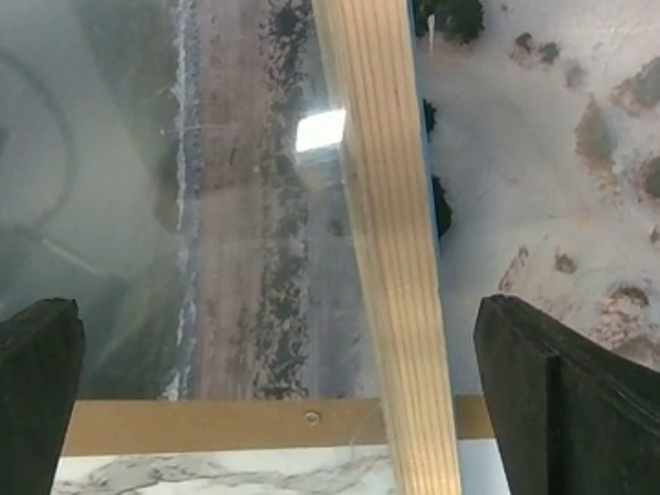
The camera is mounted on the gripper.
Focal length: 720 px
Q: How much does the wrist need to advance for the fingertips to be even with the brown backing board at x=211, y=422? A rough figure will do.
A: 1 cm.
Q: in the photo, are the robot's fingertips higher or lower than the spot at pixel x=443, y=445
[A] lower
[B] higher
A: B
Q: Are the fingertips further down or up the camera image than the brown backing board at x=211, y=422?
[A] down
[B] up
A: B
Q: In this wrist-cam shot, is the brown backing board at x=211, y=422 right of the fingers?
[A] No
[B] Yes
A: A
